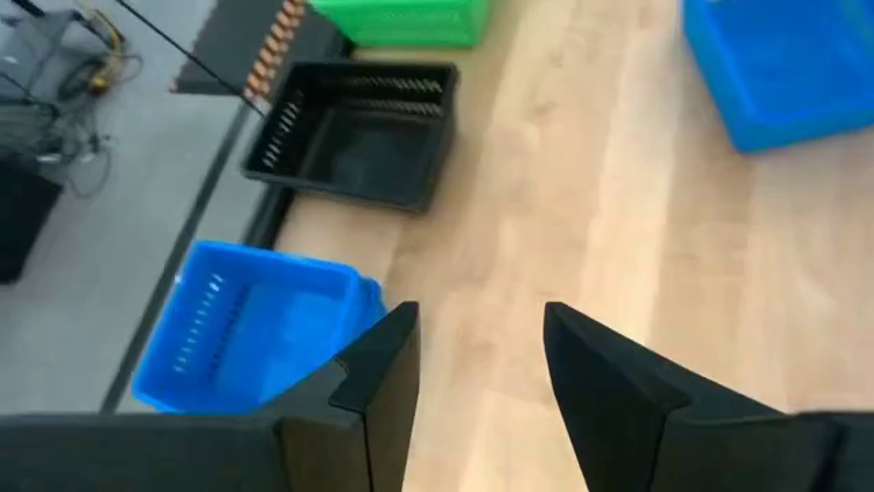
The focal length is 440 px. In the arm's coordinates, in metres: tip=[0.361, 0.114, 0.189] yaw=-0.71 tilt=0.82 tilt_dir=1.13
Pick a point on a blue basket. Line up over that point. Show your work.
Blue basket: pixel (268, 309)
Spot straight below the gripper: (542, 406)
Offset right in the picture ≈ -0.207 m
Offset up in the picture ≈ 0.078 m
Picture right, in the arm's axes = (cos(yaw), sin(yaw)) = (cos(-0.71), sin(-0.71)) = (0.758, -0.652)
Picture up, in the arm's axes = (-sin(yaw), cos(yaw)) = (0.652, 0.758)
Move = offset right * picture right + offset up * picture up = -0.207 * (0.758, -0.652) + 0.078 * (0.652, 0.758) = (-0.106, 0.194) m
New position = tip + move = (0.361, 0.114) + (-0.106, 0.194) = (0.255, 0.308) m
Distance to move = sqrt((-0.106)^2 + 0.194^2) = 0.221 m
Lined up before moving (within 0.02 m)? 0.221 >= 0.02, so no
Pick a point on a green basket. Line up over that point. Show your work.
Green basket: pixel (384, 22)
Spot straight below the gripper: (542, 406)
Offset right in the picture ≈ -0.099 m
Offset up in the picture ≈ 0.312 m
Picture right, in the arm's axes = (cos(yaw), sin(yaw)) = (cos(-0.71), sin(-0.71)) = (0.758, -0.652)
Picture up, in the arm's axes = (-sin(yaw), cos(yaw)) = (0.652, 0.758)
Move = offset right * picture right + offset up * picture up = -0.099 * (0.758, -0.652) + 0.312 * (0.652, 0.758) = (0.128, 0.301) m
New position = tip + move = (0.361, 0.114) + (0.128, 0.301) = (0.489, 0.415) m
Distance to move = sqrt(0.128^2 + 0.301^2) = 0.327 m
Lined up before moving (within 0.02 m)? 0.327 >= 0.02, so no
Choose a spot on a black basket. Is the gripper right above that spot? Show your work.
Black basket: pixel (353, 142)
Spot straight below the gripper: (542, 406)
Offset right in the picture ≈ -0.140 m
Offset up in the picture ≈ 0.221 m
Picture right, in the arm's axes = (cos(yaw), sin(yaw)) = (cos(-0.71), sin(-0.71)) = (0.758, -0.652)
Picture up, in the arm's axes = (-sin(yaw), cos(yaw)) = (0.652, 0.758)
Move = offset right * picture right + offset up * picture up = -0.140 * (0.758, -0.652) + 0.221 * (0.652, 0.758) = (0.038, 0.259) m
New position = tip + move = (0.361, 0.114) + (0.038, 0.259) = (0.399, 0.373) m
Distance to move = sqrt(0.038^2 + 0.259^2) = 0.262 m
Lined up (within 0.02 m)? 0.262 >= 0.02, so no
